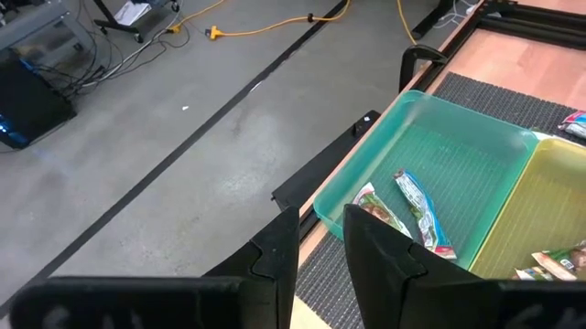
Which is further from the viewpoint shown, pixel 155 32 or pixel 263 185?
pixel 155 32

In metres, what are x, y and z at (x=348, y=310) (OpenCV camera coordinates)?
(0.064, 0.173, 0.356)

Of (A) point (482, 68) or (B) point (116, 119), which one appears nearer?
(A) point (482, 68)

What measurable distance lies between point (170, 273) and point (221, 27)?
6.222ft

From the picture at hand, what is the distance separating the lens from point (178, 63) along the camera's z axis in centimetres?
215.1

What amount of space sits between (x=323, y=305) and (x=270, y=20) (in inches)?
90.67

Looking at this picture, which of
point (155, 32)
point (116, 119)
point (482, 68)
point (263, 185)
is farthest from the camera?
point (155, 32)

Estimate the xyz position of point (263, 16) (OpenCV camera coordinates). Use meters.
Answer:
(-0.253, -1.177, 2.301)

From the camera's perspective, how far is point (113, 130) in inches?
73.32

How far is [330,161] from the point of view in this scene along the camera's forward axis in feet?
3.064

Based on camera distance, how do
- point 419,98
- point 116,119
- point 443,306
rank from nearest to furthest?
1. point 443,306
2. point 419,98
3. point 116,119

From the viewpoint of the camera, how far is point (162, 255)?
4.281ft

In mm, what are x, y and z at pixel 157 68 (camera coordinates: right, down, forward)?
(-1013, -733, 2167)

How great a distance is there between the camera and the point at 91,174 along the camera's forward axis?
168.2 centimetres

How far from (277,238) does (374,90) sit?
167.9 centimetres

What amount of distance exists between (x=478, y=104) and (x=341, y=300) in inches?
15.67

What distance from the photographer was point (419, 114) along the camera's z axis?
1.579ft

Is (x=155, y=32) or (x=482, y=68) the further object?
(x=155, y=32)

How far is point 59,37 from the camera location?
7.243 feet

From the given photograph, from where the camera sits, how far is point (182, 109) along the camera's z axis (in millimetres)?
1852

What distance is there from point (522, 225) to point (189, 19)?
280.2cm

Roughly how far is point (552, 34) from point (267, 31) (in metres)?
1.911

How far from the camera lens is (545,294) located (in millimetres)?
33
